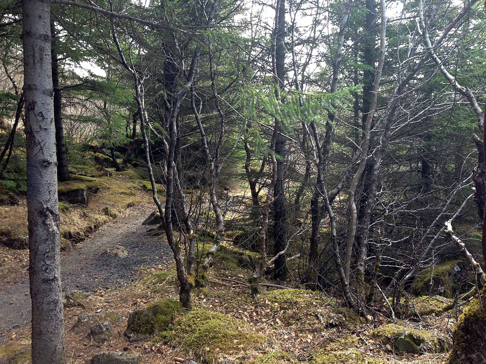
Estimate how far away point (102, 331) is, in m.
3.742
